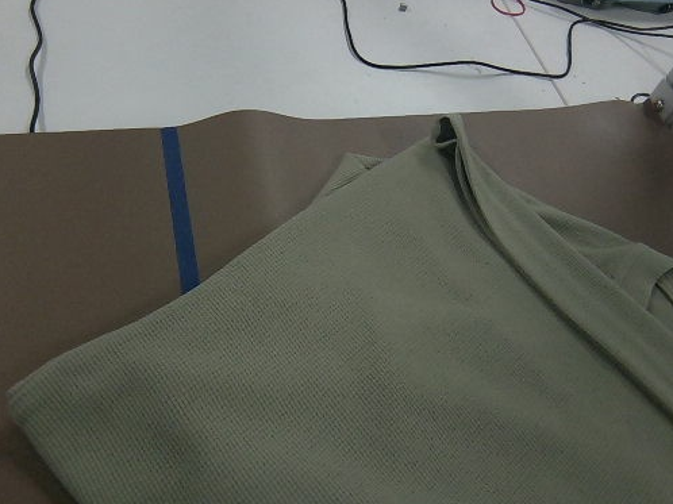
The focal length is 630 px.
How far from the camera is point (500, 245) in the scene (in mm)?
388

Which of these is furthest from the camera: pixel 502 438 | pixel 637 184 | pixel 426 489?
pixel 637 184

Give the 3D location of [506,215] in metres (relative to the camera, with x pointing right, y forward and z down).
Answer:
(0.109, 0.402, -0.023)

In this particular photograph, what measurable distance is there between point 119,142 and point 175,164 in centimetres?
3.7

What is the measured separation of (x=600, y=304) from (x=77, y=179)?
31.5 centimetres

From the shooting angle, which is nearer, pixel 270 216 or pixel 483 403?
pixel 483 403

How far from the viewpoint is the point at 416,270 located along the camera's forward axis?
1.203ft

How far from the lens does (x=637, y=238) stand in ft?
1.354

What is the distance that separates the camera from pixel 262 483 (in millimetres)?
283

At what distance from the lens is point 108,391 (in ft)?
0.968

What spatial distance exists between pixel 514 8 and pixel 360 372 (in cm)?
57.7

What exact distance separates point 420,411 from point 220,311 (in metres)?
0.115

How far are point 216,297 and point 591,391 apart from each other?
0.683ft

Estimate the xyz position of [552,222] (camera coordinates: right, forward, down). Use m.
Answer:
(0.139, 0.404, -0.019)

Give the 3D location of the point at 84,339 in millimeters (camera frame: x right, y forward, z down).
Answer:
(-124, 309, 43)

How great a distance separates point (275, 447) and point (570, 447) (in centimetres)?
15.1

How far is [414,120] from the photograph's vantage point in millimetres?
442

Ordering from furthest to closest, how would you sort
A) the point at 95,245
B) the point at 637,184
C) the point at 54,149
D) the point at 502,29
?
the point at 502,29, the point at 637,184, the point at 54,149, the point at 95,245

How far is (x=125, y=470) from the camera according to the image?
277 millimetres

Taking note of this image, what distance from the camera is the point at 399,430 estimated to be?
30.8cm

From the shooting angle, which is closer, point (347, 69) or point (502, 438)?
point (502, 438)

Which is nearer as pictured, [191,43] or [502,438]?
[502,438]

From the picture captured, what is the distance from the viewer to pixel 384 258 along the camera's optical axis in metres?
0.368
